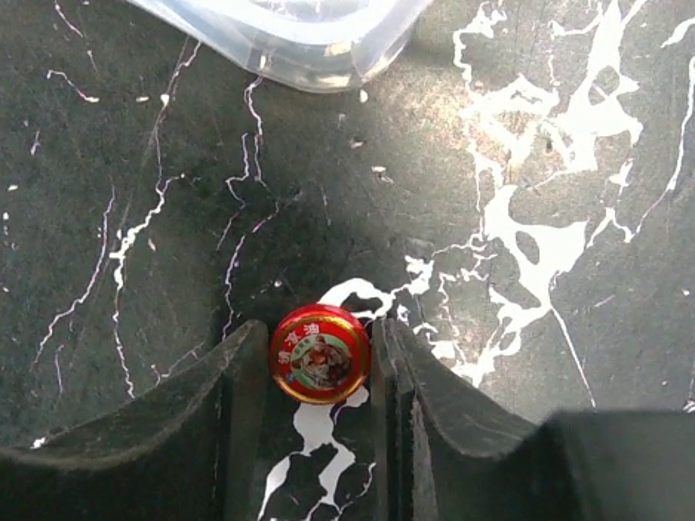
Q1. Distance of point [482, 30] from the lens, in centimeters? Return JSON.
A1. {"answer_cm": 13.7}

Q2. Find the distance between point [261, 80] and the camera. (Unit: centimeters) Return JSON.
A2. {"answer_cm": 13.9}

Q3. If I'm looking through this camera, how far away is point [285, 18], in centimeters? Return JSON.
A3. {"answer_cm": 13.4}

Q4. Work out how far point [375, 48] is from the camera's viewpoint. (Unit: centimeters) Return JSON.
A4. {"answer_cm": 13.7}

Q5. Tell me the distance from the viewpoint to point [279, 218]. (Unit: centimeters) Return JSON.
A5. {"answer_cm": 14.6}

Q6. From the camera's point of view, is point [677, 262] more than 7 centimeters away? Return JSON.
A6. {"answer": true}

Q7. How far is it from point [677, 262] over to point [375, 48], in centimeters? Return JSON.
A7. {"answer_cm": 9.4}

